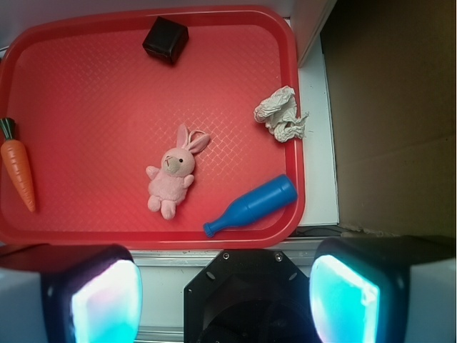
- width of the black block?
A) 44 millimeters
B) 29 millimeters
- A) 44 millimeters
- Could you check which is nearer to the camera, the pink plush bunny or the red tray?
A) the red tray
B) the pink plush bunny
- B) the pink plush bunny
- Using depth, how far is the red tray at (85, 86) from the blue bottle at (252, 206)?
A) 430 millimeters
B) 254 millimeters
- B) 254 millimeters
